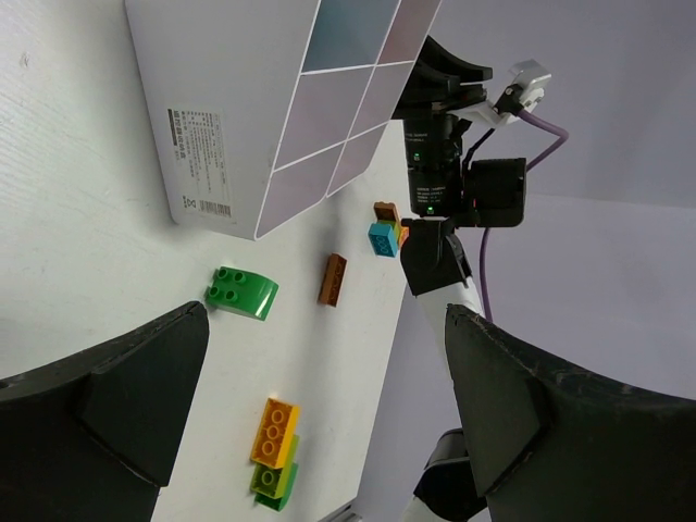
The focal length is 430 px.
Trimming the image from the top edge downward, which of the green brick @ (269, 483) or the brown lego @ (334, 272) stays visible longer? -> the green brick
If a perception system reported the green brick @ (269, 483)'s side relative to the gripper in the camera view with left and right swapped by a bug, which side would it report, left or right? -> right
Suppose the image is mirrored across its horizontal midline. Is the green lego @ (240, 293) then right or left of centre? -> left
With the gripper at the image centre, which of its sides is less likely to bump the green lego @ (240, 293), right or left? -> right
